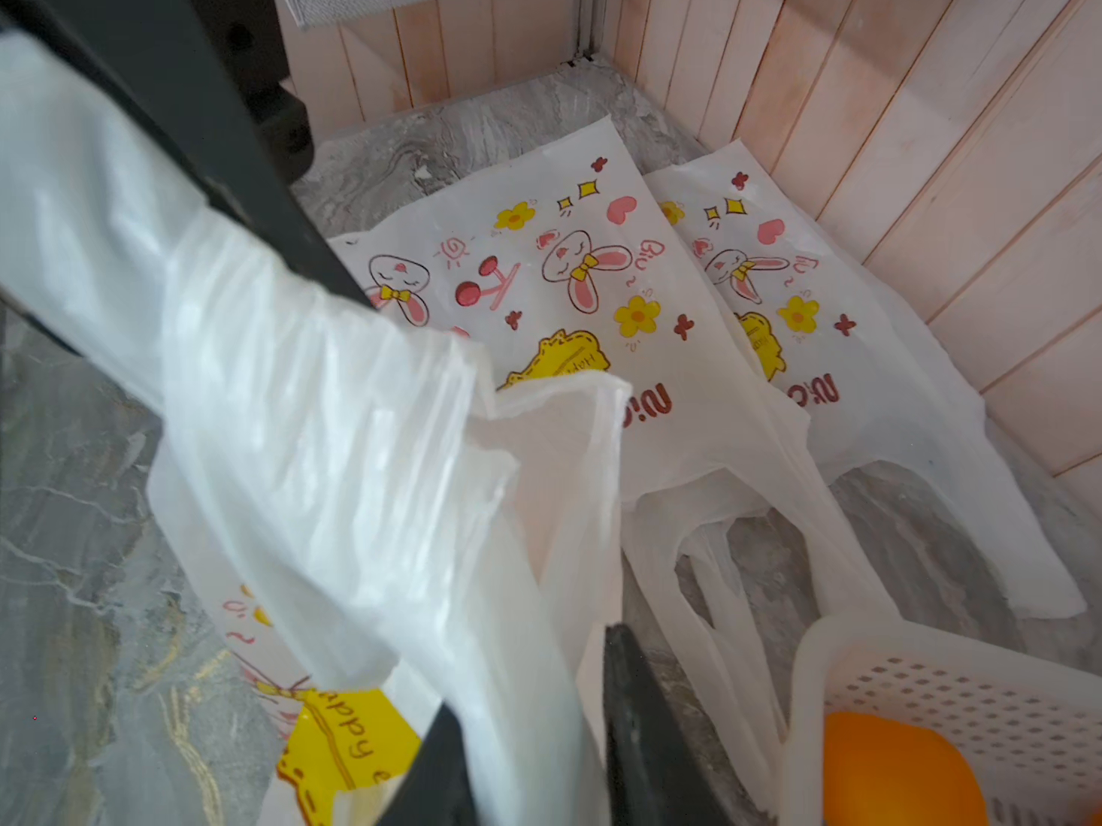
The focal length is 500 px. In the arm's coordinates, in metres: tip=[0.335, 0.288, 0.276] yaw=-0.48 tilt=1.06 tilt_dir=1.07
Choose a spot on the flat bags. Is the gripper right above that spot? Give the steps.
Flat bags: pixel (569, 276)
Spot straight below the gripper: (545, 712)
Error right in the picture ≈ 0.013 m
Error up in the picture ≈ 0.301 m
Picture right, in the arm's axes = (cos(yaw), sin(yaw)) = (cos(-0.48), sin(-0.48)) = (0.887, -0.462)
Picture up, in the arm's axes = (-sin(yaw), cos(yaw)) = (0.462, 0.887)
Move = error right * picture right + error up * picture up = 0.013 * (0.887, -0.462) + 0.301 * (0.462, 0.887) = (0.151, 0.261) m
Goal = tip + move = (0.335, 0.288) + (0.151, 0.261) = (0.486, 0.549) m
Distance to move = sqrt(0.151^2 + 0.261^2) = 0.302 m
Lined up (within 0.02 m)? 0.302 >= 0.02, so no
